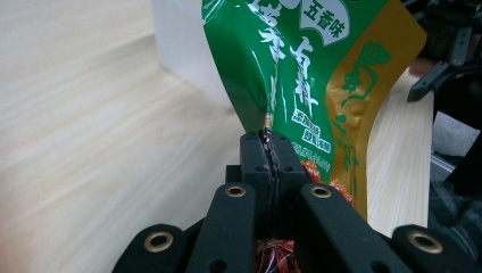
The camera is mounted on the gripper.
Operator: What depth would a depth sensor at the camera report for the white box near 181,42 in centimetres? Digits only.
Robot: 24.7
